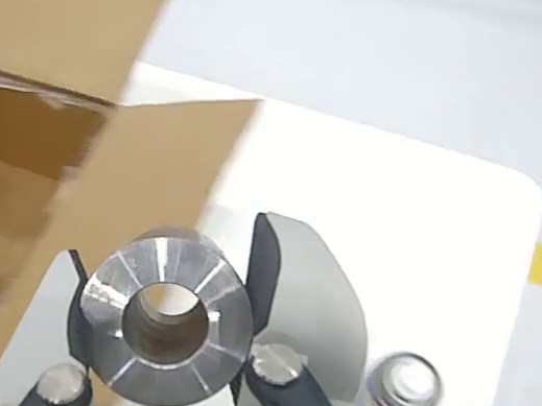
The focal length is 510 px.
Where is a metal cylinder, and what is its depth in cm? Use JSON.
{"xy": [187, 353], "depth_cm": 11.2}
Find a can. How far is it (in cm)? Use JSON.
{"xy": [401, 387], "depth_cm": 31.2}
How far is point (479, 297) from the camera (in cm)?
42.9
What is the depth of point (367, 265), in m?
0.452
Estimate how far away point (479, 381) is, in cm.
40.2
